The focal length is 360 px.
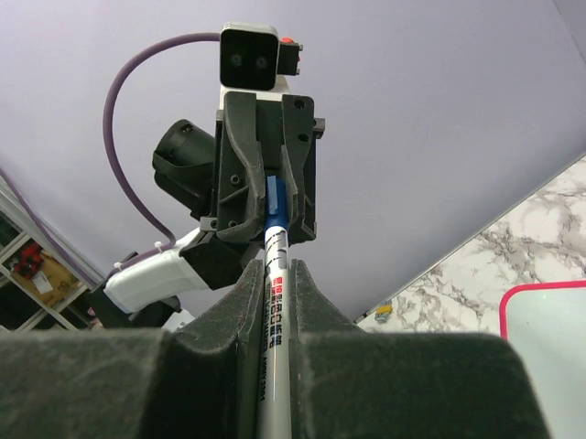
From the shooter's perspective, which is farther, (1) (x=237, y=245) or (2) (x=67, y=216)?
(2) (x=67, y=216)

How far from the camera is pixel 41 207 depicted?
0.71 metres

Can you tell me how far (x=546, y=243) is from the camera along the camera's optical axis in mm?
595

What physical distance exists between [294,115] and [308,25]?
507 millimetres

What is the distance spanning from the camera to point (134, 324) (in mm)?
495

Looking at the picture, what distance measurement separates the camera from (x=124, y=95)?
2.171 ft

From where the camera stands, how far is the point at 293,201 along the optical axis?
6.41 inches

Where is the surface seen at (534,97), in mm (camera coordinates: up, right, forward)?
(252, 486, 722)

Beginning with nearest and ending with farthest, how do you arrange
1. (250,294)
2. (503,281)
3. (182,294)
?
1. (250,294)
2. (503,281)
3. (182,294)

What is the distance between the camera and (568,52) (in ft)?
2.31

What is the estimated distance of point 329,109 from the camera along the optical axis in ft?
2.29

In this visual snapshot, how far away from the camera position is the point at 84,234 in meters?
0.73

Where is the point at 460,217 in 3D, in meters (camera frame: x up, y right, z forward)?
(0.009, 0.359, 0.781)

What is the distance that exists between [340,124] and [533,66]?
40.2 cm

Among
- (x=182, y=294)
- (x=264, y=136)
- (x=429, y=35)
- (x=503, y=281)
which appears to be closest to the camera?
(x=264, y=136)

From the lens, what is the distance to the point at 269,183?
0.582ft

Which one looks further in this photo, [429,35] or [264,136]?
[429,35]

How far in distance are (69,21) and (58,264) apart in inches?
70.88

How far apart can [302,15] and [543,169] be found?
0.60 m

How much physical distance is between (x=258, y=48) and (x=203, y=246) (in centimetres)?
18.5

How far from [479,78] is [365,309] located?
1.772ft

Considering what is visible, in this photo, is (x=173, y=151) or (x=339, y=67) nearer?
(x=173, y=151)

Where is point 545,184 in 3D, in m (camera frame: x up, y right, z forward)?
(0.075, 0.503, 0.716)
